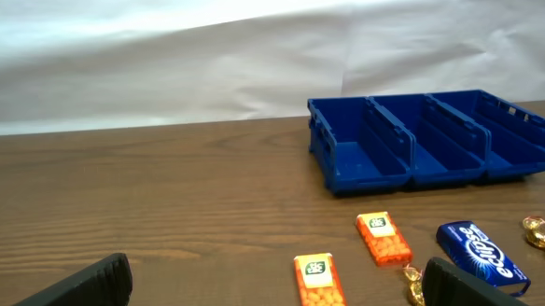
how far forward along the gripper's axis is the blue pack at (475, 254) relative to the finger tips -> 155 mm in the pointing direction.
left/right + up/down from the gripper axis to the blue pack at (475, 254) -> Move the gripper 183 mm right and 128 mm down.
